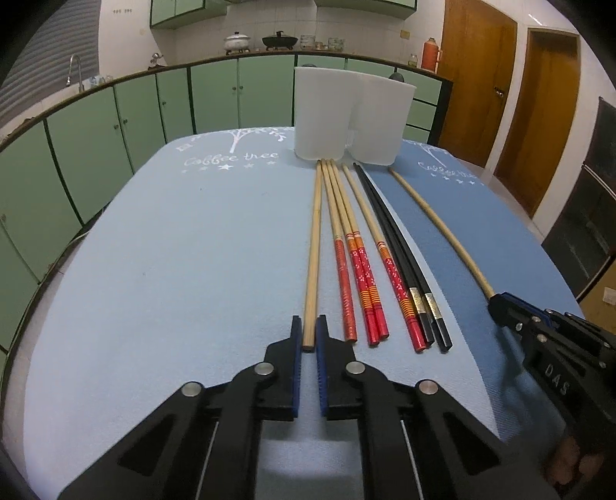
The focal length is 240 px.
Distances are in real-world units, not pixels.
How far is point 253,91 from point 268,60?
0.29 m

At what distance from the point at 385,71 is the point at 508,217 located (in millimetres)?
1650

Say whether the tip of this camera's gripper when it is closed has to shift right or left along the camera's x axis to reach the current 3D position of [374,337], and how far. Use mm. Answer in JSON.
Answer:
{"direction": "right", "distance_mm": 36}

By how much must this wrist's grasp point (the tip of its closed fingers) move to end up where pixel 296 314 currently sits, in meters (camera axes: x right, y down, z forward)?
(-0.007, -0.005, 0.004)

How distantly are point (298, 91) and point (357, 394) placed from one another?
28.6 centimetres

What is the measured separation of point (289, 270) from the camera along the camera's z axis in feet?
0.51

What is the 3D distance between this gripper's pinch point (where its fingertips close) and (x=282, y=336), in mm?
17

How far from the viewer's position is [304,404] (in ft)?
0.32

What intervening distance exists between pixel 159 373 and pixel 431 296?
0.17 m

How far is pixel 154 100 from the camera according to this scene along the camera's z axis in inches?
43.55

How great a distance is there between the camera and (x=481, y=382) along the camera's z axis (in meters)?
0.10

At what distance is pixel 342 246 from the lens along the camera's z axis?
169mm

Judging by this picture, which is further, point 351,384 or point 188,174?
point 188,174

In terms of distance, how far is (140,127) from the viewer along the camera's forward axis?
1.07 metres

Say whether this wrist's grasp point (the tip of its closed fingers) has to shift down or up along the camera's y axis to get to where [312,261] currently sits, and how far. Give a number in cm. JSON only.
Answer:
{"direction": "up", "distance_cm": 3.5}

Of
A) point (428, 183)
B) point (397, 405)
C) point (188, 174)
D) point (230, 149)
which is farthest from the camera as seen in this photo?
point (230, 149)

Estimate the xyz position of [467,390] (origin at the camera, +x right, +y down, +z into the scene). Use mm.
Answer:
(93, 76, 100)

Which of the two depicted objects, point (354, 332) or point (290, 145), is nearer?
point (354, 332)

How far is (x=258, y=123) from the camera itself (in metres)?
1.68

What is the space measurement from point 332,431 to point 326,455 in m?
0.01

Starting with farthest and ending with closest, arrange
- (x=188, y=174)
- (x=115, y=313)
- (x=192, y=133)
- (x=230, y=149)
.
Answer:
(x=192, y=133) → (x=230, y=149) → (x=188, y=174) → (x=115, y=313)

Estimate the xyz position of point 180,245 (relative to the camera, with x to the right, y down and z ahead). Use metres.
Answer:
(-0.100, -0.012, 0.166)

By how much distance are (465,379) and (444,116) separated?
6.541ft

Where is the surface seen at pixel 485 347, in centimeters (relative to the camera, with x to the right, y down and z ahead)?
(12.0, 5.8, 11.9)

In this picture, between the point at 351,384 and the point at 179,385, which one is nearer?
the point at 351,384

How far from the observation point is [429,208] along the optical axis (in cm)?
22.0

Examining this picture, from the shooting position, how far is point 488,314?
0.14 meters
